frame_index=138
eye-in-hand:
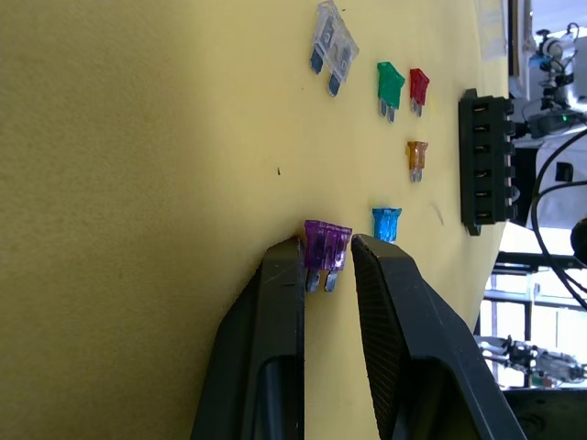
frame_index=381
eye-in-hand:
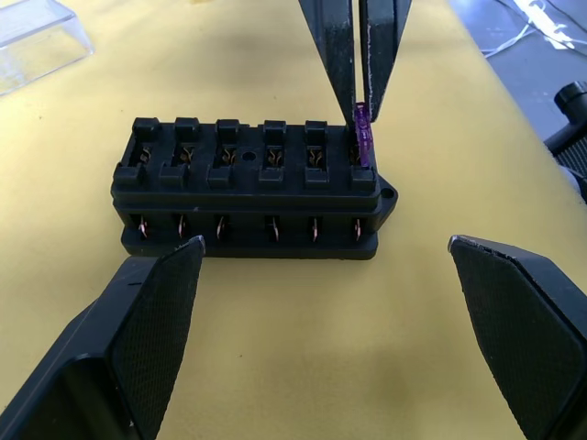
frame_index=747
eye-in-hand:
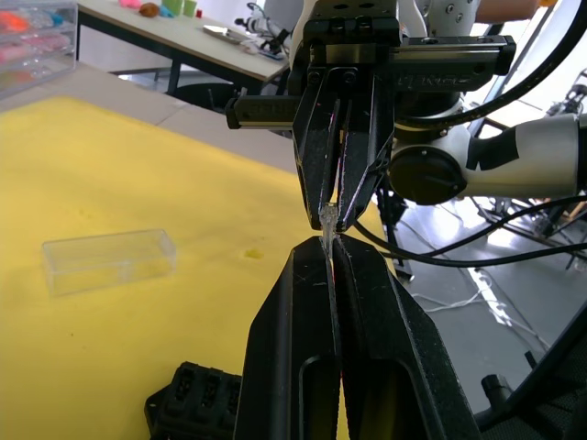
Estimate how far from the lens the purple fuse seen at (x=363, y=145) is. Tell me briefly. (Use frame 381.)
12.0 cm.
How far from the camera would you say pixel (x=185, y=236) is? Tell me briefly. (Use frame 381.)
Somewhere near 12.8 cm.
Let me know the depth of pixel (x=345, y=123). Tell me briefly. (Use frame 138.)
Looks like 11.6 cm.
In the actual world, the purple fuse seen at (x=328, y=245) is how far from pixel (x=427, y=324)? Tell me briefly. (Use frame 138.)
It's about 4.0 cm.
